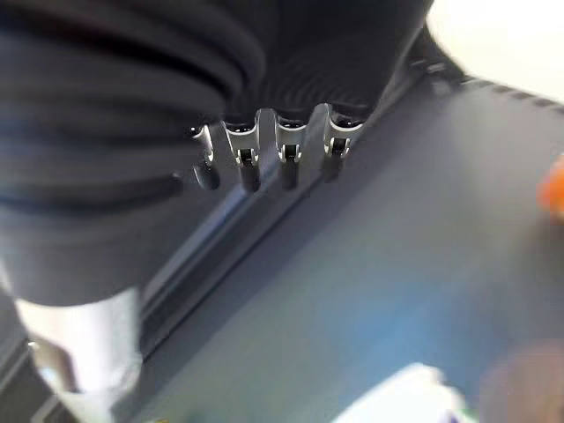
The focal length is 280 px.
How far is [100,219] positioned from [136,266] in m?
0.03

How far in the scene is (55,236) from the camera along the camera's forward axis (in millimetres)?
61

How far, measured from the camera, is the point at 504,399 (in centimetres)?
25.1

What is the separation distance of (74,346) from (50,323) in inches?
1.07

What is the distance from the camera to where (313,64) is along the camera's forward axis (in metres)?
0.07

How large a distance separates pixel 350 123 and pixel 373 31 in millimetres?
57

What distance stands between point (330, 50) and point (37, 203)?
0.07 m

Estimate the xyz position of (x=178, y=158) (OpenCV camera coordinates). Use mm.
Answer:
(-21, -16, 64)

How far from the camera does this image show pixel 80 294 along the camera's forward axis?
3.10 inches

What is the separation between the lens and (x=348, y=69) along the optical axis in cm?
7.1

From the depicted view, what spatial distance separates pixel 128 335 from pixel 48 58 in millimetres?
107

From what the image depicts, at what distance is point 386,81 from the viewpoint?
0.08 metres

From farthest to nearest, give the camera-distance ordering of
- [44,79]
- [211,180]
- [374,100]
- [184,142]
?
[211,180] → [374,100] → [184,142] → [44,79]

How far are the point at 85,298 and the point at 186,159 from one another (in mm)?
52

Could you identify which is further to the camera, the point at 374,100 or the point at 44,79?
the point at 374,100

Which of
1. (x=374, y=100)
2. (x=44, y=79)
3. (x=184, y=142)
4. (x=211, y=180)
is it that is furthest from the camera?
(x=211, y=180)

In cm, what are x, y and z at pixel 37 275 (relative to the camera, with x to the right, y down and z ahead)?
(-5.6, 1.2, 6.8)

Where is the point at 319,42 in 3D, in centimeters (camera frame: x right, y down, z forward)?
(1.2, -4.2, 6.4)

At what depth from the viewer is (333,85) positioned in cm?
7.6

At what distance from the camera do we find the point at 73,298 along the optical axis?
7.9 centimetres

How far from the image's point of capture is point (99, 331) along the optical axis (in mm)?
103

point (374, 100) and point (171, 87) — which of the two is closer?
point (171, 87)
